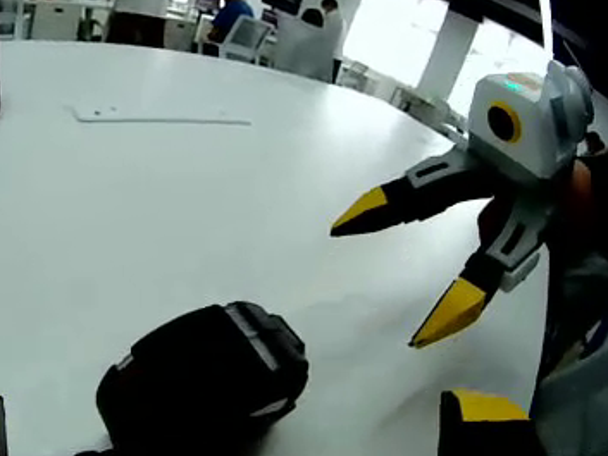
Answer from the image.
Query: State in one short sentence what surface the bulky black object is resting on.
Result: The black object is resting on a white tabletop.
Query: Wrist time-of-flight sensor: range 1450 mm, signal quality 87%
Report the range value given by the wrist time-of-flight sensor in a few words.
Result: 1450 mm
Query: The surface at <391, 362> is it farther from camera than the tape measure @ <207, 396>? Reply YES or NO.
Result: YES
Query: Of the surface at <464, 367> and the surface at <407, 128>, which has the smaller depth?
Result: surface at <464, 367>
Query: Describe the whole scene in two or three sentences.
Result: A large white table fills most of the view, with a chunky black object near the bottom and a thin pale strip farther back. On the right is a grey and black gripper device with yellow-tipped fingers. Behind the table is a bright office-like room with people, chairs and large windows.
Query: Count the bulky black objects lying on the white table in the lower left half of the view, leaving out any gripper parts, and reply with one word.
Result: One
